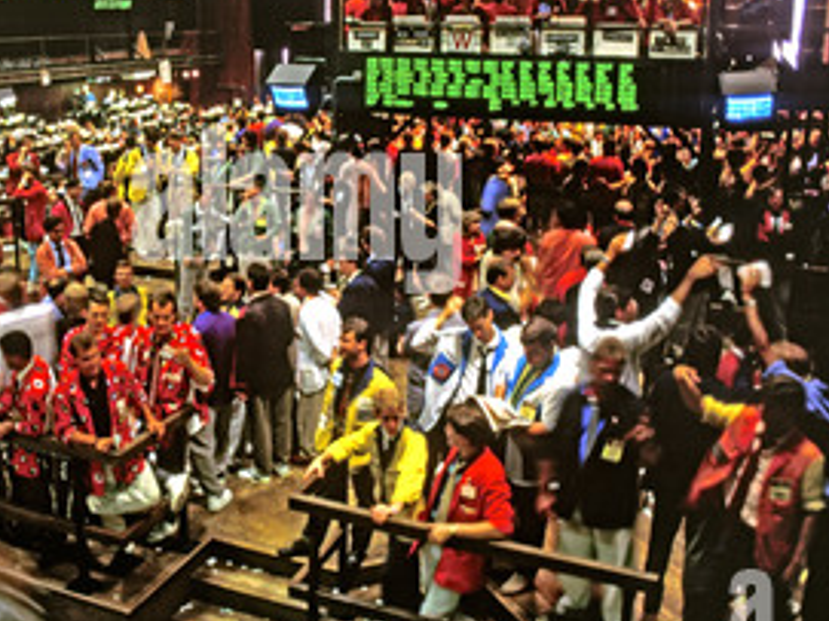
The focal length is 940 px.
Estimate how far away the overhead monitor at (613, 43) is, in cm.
715.2
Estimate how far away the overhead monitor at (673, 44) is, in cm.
702.7
